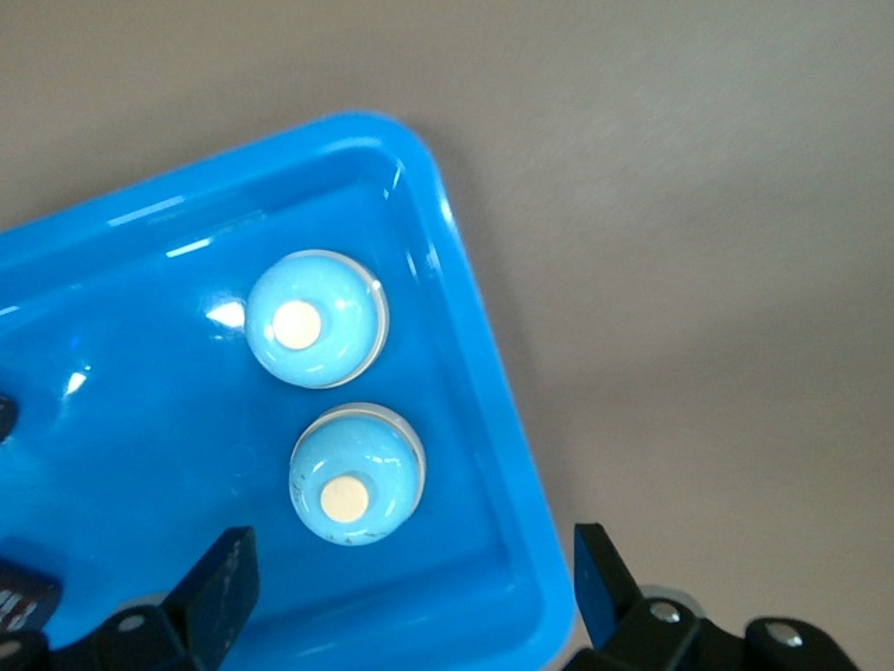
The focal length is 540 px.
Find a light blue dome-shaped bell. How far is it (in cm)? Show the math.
Location: (317, 308)
Endpoints: (246, 319), (387, 319)
Size in the image = 387 - 246 = 141 px
Physical size ≈ 6.1 cm
Distance = focal length × physical size / size in the image = 540 × 6.1 / 141 = 23.4 cm
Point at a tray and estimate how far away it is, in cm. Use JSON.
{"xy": [154, 439], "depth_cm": 27.0}
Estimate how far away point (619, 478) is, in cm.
26.7
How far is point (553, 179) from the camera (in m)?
0.25
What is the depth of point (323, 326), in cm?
22.3
